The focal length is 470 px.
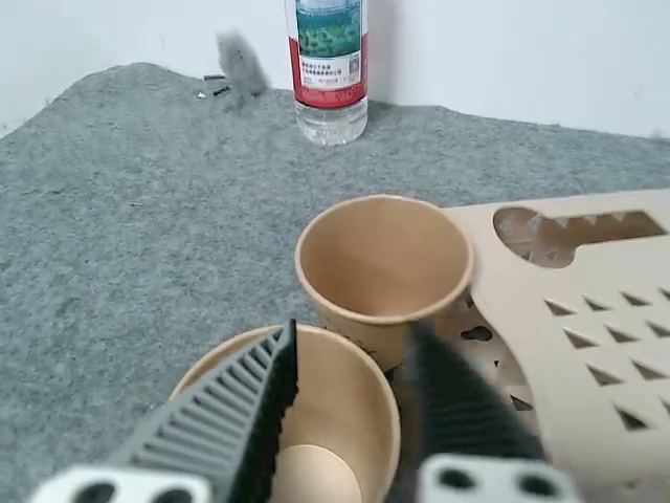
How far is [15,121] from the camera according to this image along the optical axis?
58.7cm

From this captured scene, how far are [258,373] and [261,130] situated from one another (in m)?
0.32

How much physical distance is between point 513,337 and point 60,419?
0.648ft

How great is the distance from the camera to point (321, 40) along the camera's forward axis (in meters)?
0.33

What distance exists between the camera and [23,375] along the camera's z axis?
0.758 feet

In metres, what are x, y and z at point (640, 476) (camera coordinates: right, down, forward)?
(0.084, 0.061, 0.126)

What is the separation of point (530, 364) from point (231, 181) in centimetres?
25.0

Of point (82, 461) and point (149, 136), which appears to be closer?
point (82, 461)

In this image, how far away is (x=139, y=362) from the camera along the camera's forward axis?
239mm

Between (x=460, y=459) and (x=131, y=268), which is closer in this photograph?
(x=460, y=459)

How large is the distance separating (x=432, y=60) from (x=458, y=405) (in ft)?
1.17

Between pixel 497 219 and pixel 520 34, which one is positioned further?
pixel 520 34

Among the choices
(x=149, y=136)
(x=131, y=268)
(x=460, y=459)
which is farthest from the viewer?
(x=149, y=136)

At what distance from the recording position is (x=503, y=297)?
173 mm

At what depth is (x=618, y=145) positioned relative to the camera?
0.37 metres

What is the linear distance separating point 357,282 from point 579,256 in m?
0.09

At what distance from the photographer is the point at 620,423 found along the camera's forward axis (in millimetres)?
134

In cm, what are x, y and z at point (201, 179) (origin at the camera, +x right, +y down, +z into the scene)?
(-9.0, -4.9, 35.0)

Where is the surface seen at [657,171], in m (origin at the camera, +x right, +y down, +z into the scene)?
(0.237, -0.054, 0.340)

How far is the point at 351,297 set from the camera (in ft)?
0.74

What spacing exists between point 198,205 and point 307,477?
0.20 metres

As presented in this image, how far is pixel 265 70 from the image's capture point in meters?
0.44

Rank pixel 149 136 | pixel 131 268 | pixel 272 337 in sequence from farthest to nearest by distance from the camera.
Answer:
1. pixel 149 136
2. pixel 131 268
3. pixel 272 337
